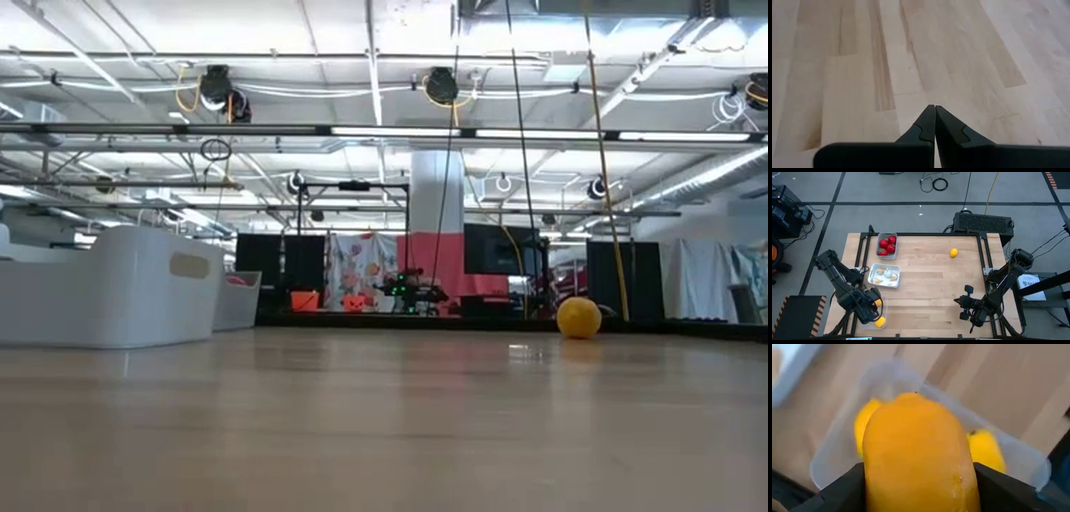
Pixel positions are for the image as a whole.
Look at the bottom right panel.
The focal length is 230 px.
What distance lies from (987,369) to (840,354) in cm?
17.8

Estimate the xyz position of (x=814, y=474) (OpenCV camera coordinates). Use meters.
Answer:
(-0.142, 0.062, 0.293)

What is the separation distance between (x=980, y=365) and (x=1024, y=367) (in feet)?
0.17

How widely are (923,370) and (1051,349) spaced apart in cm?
15.3

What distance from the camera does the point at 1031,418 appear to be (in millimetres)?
304

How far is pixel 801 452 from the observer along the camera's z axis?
0.939 ft

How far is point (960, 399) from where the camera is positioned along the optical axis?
0.29 metres

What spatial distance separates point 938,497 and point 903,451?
2.2 cm

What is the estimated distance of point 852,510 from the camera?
0.07 meters

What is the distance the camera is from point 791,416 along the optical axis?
27.8 cm

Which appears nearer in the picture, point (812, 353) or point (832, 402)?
point (812, 353)

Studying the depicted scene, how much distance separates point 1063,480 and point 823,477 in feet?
1.05

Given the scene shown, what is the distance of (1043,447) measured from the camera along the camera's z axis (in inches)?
12.26

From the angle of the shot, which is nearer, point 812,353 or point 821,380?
point 812,353

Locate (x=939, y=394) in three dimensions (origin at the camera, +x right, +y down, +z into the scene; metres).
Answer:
(0.022, -0.041, 0.289)

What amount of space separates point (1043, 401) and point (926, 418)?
254mm

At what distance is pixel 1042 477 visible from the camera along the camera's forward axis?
31.8cm

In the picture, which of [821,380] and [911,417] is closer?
[911,417]

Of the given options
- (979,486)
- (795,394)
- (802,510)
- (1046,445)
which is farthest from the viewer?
(1046,445)

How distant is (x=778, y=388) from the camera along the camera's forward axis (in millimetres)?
238

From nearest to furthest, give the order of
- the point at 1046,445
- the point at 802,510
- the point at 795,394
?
1. the point at 802,510
2. the point at 795,394
3. the point at 1046,445

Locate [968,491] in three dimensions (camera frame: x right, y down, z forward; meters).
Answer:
(0.017, 0.023, 0.087)

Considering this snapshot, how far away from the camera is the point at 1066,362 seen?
0.971 ft
